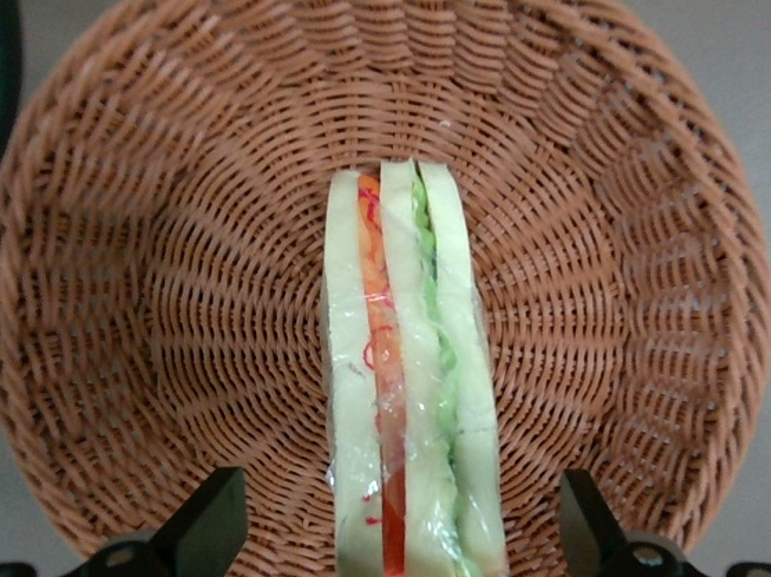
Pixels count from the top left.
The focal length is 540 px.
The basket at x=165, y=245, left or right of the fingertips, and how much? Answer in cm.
left: 11.3cm
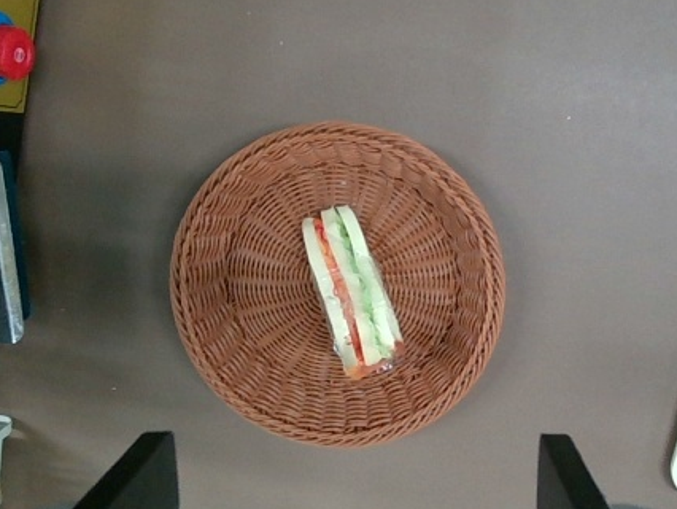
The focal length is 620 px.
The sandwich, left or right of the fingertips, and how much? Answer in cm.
left: 3.1cm
